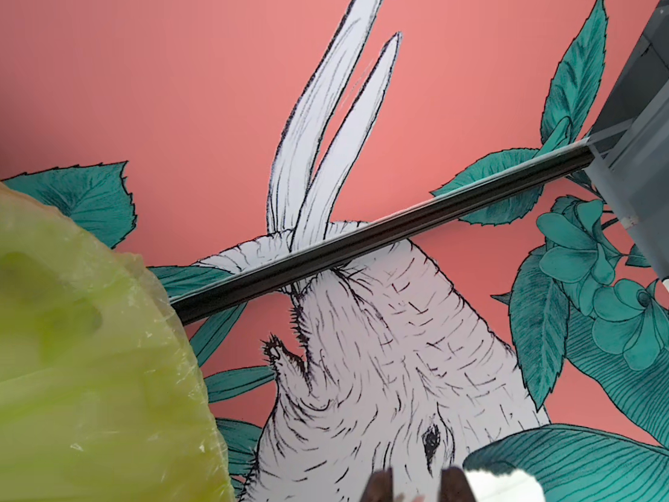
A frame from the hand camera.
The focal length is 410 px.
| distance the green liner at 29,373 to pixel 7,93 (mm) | 194 |
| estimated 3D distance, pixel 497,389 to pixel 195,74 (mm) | 545 |
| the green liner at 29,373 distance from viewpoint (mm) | 283 |
